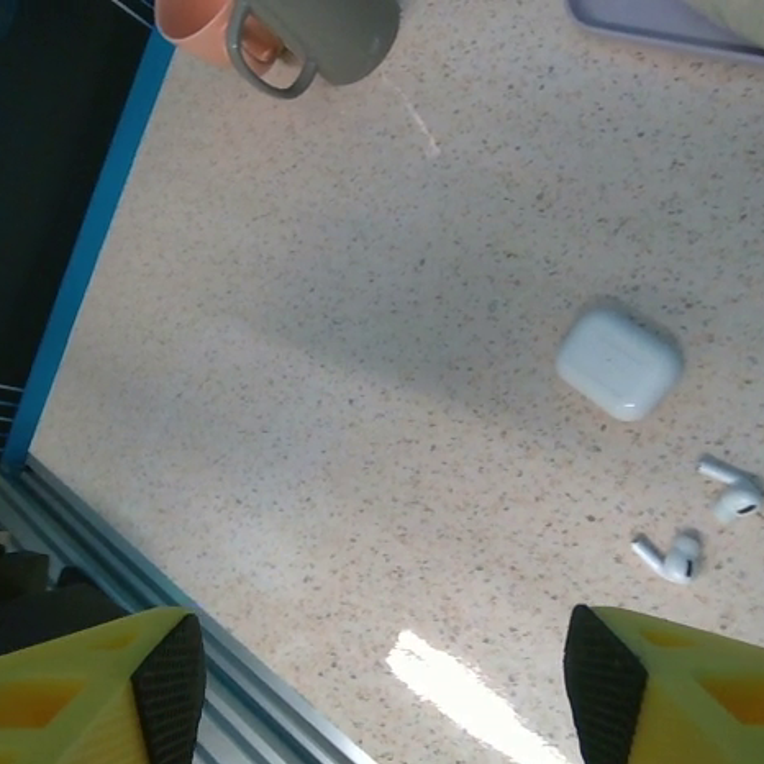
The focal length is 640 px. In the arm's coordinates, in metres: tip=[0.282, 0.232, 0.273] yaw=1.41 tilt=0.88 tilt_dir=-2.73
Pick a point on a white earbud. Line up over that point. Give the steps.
White earbud: pixel (679, 566)
Going straight down, the gripper lands at: (683, 582)
Gap right in the picture: about 0.000 m
Gap up in the picture: about 0.007 m
Picture right, in the arm's axes = (cos(yaw), sin(yaw)) = (cos(1.41), sin(1.41)) = (0.160, 0.987)
Picture up, in the arm's axes = (-sin(yaw), cos(yaw)) = (-0.987, 0.160)
Move = gap right * picture right + gap up * picture up = 0.000 * (0.160, 0.987) + 0.007 * (-0.987, 0.160) = (-0.007, 0.001) m
Target = tip + move = (0.282, 0.232) + (-0.007, 0.001) = (0.275, 0.233) m
Length of the move = sqrt((-0.007)^2 + 0.001^2) = 0.007 m
Lined up to begin with (within 0.02 m)? 0.007 < 0.02, so yes
